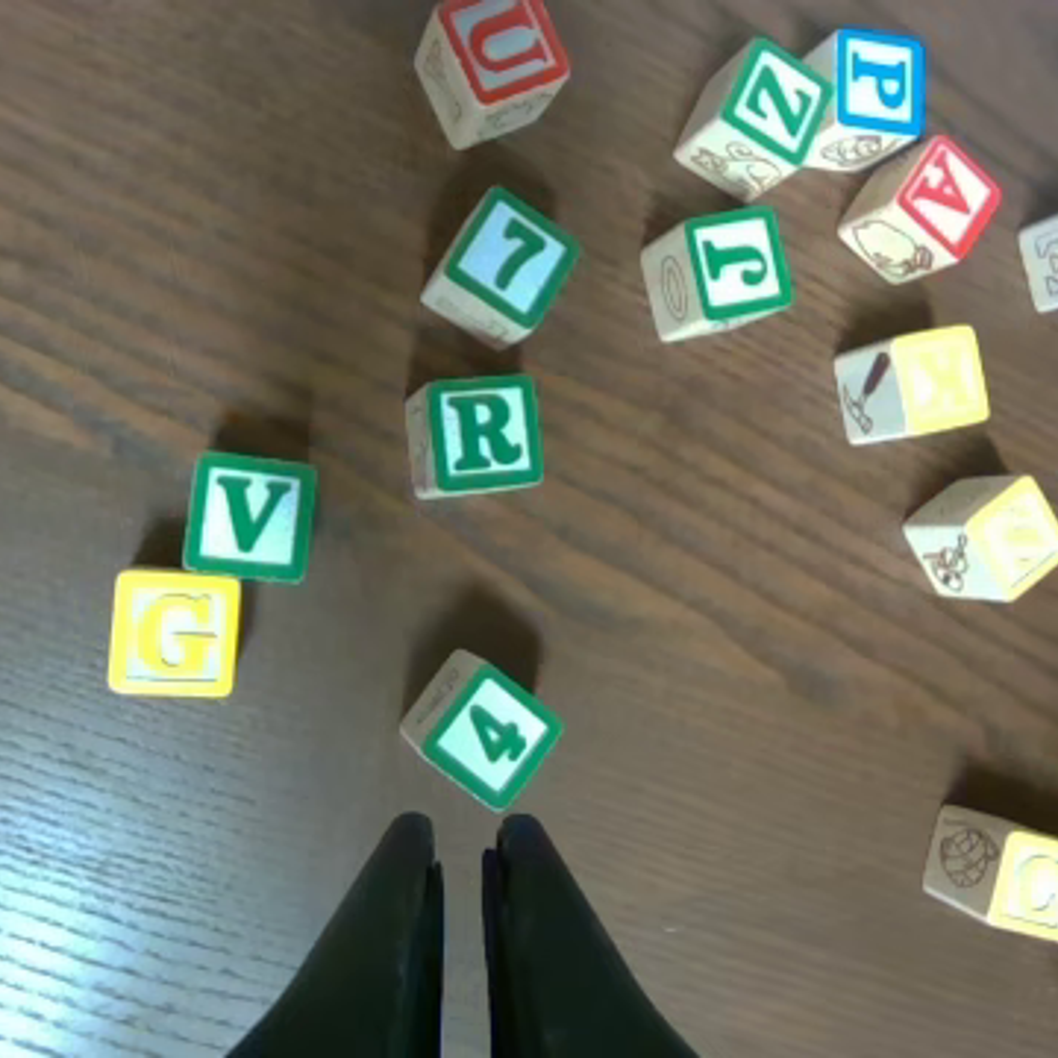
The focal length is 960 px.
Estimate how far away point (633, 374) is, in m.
0.299
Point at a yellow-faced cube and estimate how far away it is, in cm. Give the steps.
Pixel: (177, 606)
Edges: (113, 633), (236, 633)
Size in pixels = 236 - 113 = 123 px
True size ≈ 3.0 cm
Depth = focal length · true size / size in pixels = 960 · 3.0 / 123 = 23.4 cm
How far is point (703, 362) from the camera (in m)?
0.304
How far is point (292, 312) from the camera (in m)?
0.275
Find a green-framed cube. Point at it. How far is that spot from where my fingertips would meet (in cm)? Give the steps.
Where the fingertips would meet: at (446, 867), depth ≈ 9.5 cm
Green-framed cube: at (257, 495), depth ≈ 24.2 cm
Forward = object depth - fingertip depth = 24.2 - 9.5 = 14.7 cm
Right of the fingertips ≈ -4.9 cm
Down from the fingertips ≈ -4.2 cm
Total distance = √(forward² + right² + down²) = √(14.7² + (-4.9)² + (-4.2)²) = 16.1 cm
